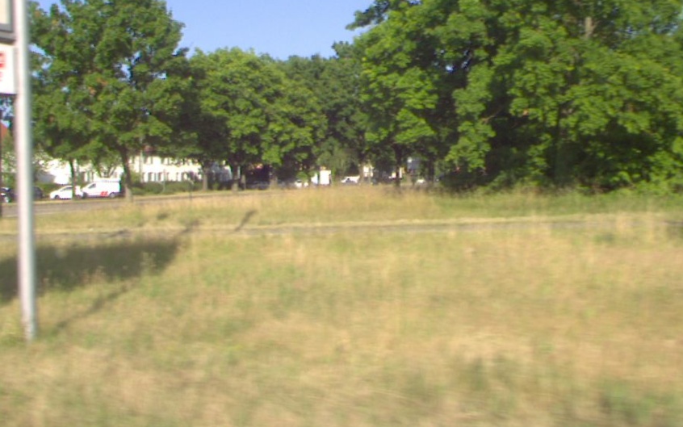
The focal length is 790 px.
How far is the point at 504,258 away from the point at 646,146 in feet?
58.7

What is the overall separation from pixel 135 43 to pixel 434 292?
95.0 ft

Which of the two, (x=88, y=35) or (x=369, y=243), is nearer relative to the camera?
(x=369, y=243)

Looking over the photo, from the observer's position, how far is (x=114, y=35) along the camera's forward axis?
1448 inches

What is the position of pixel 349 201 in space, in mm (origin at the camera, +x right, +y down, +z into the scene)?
(256, -420, 27413)

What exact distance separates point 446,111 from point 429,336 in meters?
40.0

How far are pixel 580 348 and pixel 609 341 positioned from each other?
674 millimetres

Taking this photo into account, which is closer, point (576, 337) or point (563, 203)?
point (576, 337)

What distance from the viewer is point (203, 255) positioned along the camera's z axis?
1469 cm

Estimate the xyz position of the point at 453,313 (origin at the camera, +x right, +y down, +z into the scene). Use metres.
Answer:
(1.25, 1.08, 9.04)

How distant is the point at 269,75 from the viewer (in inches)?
1860

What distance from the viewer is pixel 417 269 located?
12359 millimetres

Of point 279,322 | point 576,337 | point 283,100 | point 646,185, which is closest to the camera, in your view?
point 576,337

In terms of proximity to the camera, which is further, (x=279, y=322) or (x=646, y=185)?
(x=646, y=185)

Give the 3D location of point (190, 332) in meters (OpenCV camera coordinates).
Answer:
(-1.55, 1.18, 8.09)

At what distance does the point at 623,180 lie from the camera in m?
28.3

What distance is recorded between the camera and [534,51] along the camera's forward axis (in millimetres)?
26572

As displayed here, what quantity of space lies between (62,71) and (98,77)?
2545 millimetres

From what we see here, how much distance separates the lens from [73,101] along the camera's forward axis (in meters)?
40.9

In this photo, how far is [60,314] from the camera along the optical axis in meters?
9.11

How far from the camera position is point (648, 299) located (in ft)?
32.9

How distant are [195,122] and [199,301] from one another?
36.0m

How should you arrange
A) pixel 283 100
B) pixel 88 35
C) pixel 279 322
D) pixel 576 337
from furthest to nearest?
pixel 283 100
pixel 88 35
pixel 279 322
pixel 576 337
